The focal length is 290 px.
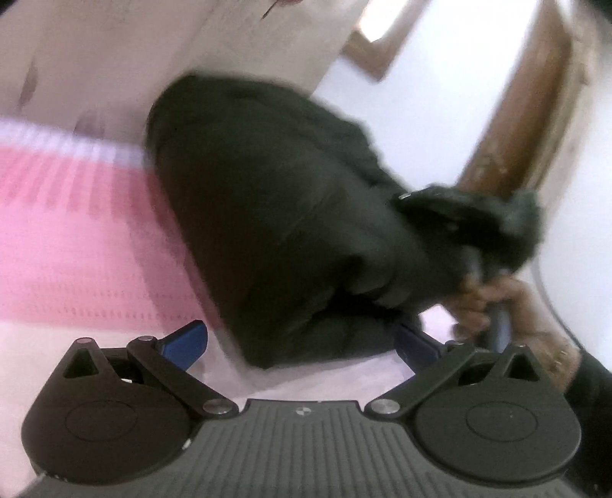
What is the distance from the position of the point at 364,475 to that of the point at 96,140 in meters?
0.523

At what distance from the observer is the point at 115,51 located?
275 mm

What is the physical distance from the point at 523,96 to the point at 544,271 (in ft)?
3.011

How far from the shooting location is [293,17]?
34.4 cm

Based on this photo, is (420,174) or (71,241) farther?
(420,174)

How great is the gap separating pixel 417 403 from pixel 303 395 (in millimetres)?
150

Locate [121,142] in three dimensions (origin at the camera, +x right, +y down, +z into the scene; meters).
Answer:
(-0.307, -0.188, 0.382)

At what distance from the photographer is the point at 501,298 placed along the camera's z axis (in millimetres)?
260

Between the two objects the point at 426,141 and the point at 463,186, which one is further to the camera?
the point at 463,186

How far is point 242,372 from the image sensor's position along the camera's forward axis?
0.616 feet

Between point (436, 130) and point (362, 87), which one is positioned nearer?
point (362, 87)

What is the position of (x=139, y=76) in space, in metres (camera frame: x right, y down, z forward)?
(-0.259, -0.279, 0.327)

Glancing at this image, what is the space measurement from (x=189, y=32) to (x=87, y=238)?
0.349 m

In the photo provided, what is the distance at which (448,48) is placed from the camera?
1.720 ft

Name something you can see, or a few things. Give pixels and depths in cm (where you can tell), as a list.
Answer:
- pink bedspread (77,238): 19.2 cm
- dark folded jacket (275,215)

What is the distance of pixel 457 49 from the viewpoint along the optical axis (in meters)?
0.532

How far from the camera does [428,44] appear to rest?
50.3 centimetres

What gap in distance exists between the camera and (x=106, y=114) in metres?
0.337
